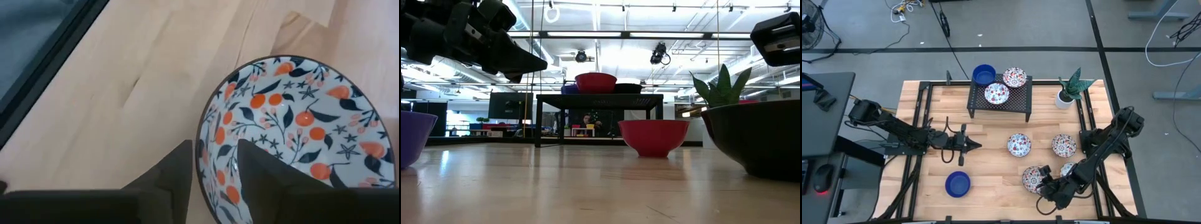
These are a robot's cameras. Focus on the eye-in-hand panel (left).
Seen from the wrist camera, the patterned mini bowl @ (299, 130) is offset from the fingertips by 6cm right.
